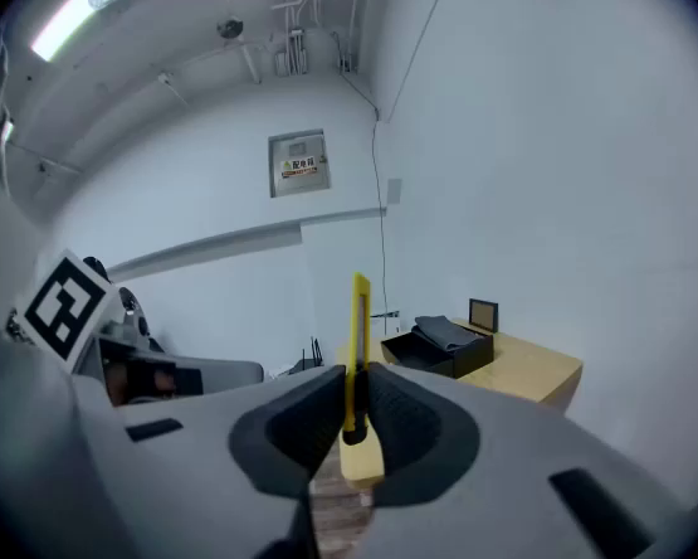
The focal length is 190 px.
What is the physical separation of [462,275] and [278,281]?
1270mm

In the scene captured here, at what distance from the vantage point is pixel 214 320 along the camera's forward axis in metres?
1.44

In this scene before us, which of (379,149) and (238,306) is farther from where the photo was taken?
(238,306)

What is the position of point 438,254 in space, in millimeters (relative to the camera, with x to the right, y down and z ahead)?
(469, -128, 932)

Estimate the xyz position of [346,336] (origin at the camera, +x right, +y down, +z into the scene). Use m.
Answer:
(-0.020, 0.439, 1.420)

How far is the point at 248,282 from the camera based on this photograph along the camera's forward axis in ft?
4.75

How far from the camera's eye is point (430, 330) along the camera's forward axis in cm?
56.5

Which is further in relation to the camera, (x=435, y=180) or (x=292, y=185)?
(x=292, y=185)

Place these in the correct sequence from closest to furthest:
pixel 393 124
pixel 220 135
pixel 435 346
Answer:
pixel 435 346 → pixel 393 124 → pixel 220 135

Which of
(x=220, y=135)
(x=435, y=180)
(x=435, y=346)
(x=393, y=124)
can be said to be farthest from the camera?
(x=220, y=135)

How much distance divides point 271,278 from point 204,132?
1574 mm

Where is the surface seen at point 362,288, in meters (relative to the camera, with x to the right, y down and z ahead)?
(0.009, 0.006, 0.118)

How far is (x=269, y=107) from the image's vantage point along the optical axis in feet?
4.20

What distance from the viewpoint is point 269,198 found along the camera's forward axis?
1.30 meters

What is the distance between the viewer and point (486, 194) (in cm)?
55.4

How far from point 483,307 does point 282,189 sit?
4.924 ft

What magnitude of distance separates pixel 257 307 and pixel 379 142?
160.4cm

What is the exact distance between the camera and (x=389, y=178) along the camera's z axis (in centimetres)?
121.2

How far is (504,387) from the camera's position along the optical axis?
0.33 metres

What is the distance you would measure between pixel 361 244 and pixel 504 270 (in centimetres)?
99.2

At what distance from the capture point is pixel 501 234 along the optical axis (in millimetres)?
530

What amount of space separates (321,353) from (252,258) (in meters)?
0.93
